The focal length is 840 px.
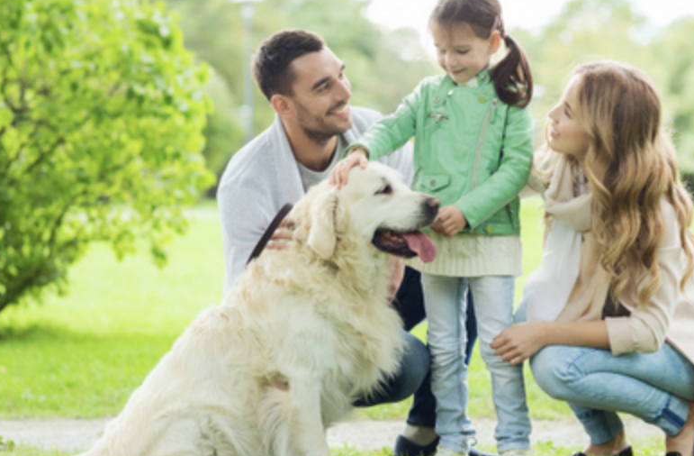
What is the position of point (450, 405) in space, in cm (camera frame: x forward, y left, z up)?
(400, -49, -83)

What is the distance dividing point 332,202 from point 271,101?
1.24 meters

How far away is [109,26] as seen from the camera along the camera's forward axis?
7.95 m

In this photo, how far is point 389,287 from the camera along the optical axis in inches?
162

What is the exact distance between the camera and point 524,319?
400cm

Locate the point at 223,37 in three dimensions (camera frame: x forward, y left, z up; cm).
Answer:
(4216, 618, 955)

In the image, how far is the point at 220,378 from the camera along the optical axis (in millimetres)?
3782

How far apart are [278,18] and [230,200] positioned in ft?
136

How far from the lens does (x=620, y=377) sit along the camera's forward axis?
372cm

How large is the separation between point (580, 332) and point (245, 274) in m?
1.56

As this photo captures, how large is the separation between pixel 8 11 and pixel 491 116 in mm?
5229

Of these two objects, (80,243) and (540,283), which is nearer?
(540,283)

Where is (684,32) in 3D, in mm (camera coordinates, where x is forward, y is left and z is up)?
(60976, -24745, 14279)

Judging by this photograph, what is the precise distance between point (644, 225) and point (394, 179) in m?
1.11

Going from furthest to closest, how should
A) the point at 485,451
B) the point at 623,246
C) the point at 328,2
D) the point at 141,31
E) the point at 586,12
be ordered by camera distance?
the point at 586,12 > the point at 328,2 > the point at 141,31 > the point at 485,451 > the point at 623,246

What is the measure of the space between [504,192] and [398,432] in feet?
7.43

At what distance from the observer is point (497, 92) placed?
3838mm

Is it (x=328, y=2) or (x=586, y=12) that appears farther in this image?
(x=586, y=12)

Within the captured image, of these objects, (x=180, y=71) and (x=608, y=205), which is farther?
(x=180, y=71)

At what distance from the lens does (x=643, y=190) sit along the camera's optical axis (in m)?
3.66

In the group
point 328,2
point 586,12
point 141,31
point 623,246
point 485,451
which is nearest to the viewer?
point 623,246

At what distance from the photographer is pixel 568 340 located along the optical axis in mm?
3759

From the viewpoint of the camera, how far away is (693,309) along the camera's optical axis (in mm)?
3848
